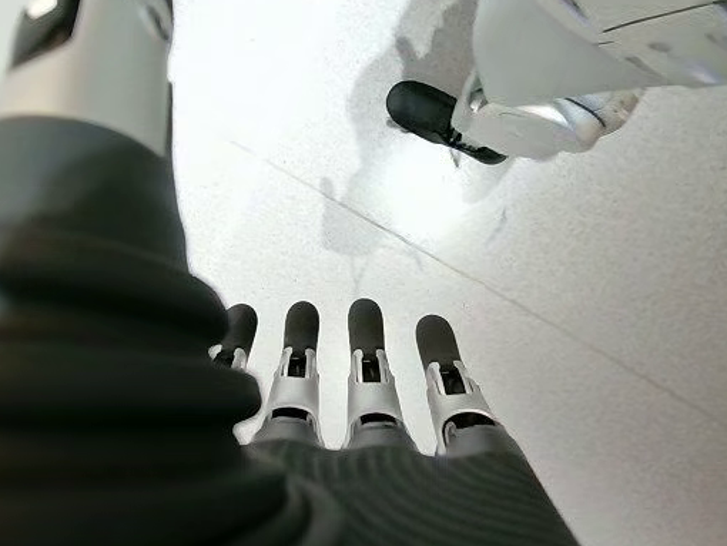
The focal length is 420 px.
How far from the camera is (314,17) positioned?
23.07 inches

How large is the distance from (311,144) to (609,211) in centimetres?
44.6

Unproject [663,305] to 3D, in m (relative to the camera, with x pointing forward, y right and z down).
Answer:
(0.692, 0.446, 0.048)

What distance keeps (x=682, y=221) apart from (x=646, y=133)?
138 millimetres

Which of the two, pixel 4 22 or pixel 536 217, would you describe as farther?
pixel 536 217

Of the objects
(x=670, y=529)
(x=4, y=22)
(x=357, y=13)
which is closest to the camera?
(x=4, y=22)

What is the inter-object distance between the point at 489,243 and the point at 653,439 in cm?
44.5

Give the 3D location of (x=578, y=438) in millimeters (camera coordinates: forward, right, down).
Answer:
(790, 367, 285)

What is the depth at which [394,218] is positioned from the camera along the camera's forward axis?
26.85 inches

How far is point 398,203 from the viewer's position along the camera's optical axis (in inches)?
26.47

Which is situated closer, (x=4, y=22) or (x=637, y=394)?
(x=4, y=22)

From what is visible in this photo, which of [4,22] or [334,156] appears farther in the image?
[334,156]

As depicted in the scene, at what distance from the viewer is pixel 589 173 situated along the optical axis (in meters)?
0.639

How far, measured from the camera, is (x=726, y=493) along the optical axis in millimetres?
798

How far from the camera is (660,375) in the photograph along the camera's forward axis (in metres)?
0.735

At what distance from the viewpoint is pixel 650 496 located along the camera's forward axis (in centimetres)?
81.8

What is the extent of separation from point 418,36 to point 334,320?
0.460 meters

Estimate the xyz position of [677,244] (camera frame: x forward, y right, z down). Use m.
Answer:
(0.662, 0.447, -0.042)

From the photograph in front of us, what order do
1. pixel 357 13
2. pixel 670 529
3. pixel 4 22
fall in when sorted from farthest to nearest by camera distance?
1. pixel 670 529
2. pixel 357 13
3. pixel 4 22

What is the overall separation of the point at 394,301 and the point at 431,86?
1.113ft

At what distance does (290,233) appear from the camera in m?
0.693

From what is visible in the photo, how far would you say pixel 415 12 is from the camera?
58.5 centimetres

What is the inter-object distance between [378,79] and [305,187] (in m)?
0.192
